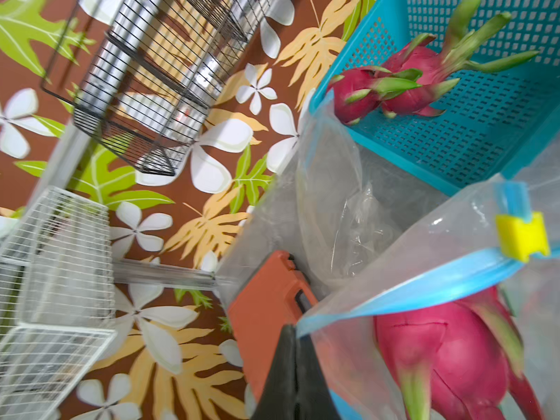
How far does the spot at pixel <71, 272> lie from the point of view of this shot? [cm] 30.4 centimeters
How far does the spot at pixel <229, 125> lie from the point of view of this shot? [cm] 53.5 centimeters
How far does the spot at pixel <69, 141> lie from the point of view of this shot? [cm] 38.7 centimeters
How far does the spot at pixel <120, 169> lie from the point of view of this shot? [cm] 47.2 centimeters
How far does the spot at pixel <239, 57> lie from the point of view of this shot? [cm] 47.4 centimeters
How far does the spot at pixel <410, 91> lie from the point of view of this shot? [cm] 35.6 centimeters
